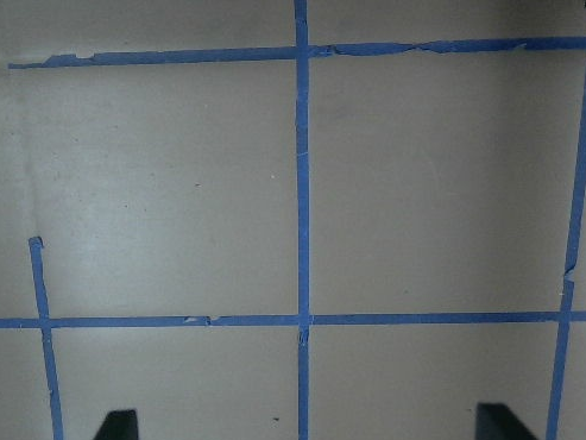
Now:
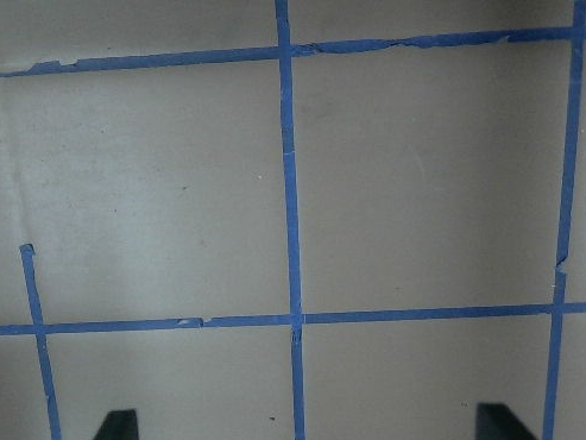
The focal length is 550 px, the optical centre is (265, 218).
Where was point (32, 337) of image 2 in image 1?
[37, 331]
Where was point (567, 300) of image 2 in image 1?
[574, 308]
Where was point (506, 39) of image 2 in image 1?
[523, 47]
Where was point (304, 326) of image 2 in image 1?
[312, 327]
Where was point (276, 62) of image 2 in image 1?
[293, 62]
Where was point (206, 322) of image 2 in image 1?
[213, 321]
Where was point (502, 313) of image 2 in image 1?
[509, 319]
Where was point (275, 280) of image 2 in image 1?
[284, 280]
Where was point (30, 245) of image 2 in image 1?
[39, 238]
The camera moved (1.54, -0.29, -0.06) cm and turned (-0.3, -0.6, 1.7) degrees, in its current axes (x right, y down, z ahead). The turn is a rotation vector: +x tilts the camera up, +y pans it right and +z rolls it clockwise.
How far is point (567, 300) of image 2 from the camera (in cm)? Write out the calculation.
Match in image 1: (574, 308)
Lens distortion: small
Corrected for the turn = (574, 308) rotated by (0.3, 0.6, -1.7) degrees = (584, 296)
Shift in x = 584 - 567 = 17 px
Pixels from centre = 584 - 265 = 319 px
Depth = (focal length × move right - pixels from centre × move ahead) / shift = (550 × 1.54 - 319 × (-0.06)) / 17 = (847 - (-19.14)) / 17 = 866.14 / 17 = 50.9 cm
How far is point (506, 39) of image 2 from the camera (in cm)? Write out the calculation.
Match in image 1: (523, 47)
Lens distortion: small
Corrected for the turn = (523, 47) rotated by (0.3, 0.6, -1.7) degrees = (525, 35)
Shift in x = 525 - 506 = 19 px
Pixels from centre = 525 - 265 = 260 px
Depth = (focal length × move right - pixels from centre × move ahead) / shift = (550 × 1.54 - 260 × (-0.06)) / 19 = (847 - (-15.6)) / 19 = 862.6 / 19 = 45.4 cm
